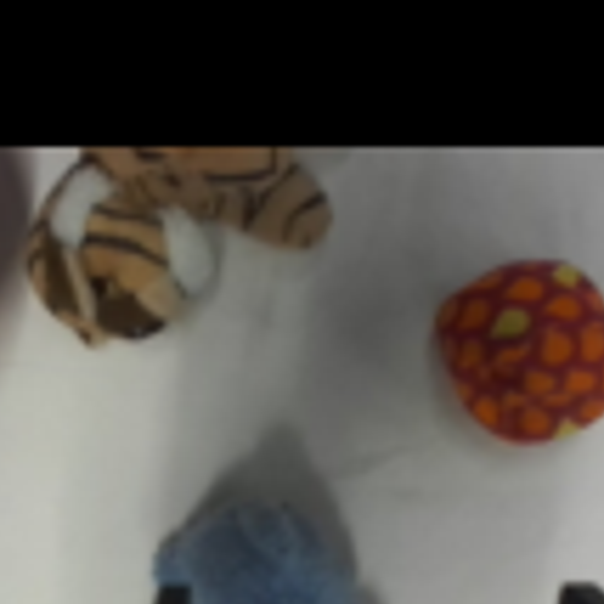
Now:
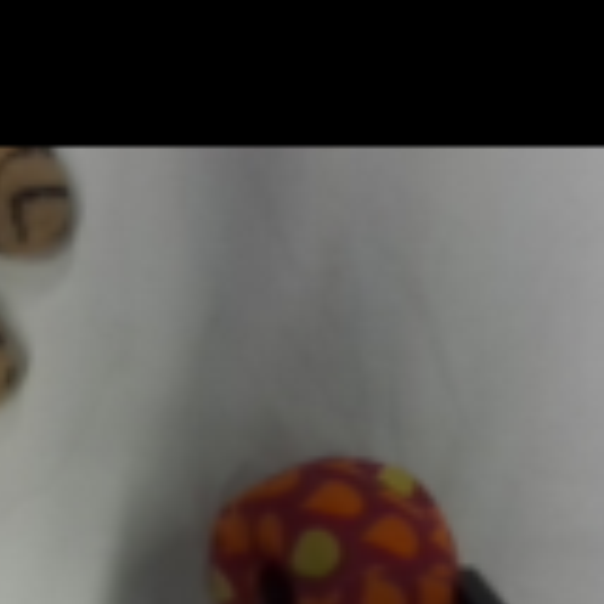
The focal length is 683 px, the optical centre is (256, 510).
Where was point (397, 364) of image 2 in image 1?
[576, 188]
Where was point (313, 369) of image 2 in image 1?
[516, 198]
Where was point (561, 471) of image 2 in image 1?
out of view
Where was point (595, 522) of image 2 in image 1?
out of view
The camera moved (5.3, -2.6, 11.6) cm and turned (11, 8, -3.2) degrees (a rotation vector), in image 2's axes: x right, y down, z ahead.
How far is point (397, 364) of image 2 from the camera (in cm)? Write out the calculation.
Same point in image 1: (576, 188)
Lens distortion: small
Without the rotation = (576, 188) rotated by (-11, -8, 3.2) degrees = (462, 362)
Parallax in x = 462 − 397 = 65 px
Pixels from centre = 462 − 256 = 206 px
Depth = (focal length × move right − pixels from centre × move ahead) / parallax = (683 × 5.3 − 206 × 11.6) / 65 = (3619.9 − 2389.6) / 65 = 1230.3 / 65 = 18.9 cm
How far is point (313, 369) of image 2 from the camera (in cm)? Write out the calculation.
Same point in image 1: (516, 198)
Lens distortion: small
Without the rotation = (516, 198) rotated by (-11, -8, 3.2) degrees = (411, 365)
Parallax in x = 411 − 313 = 98 px
Pixels from centre = 411 − 256 = 155 px
Depth = (focal length × move right − pixels from centre × move ahead) / parallax = (683 × 5.3 − 155 × 11.6) / 98 = (3619.9 − 1798) / 98 = 1821.9 / 98 = 18.6 cm
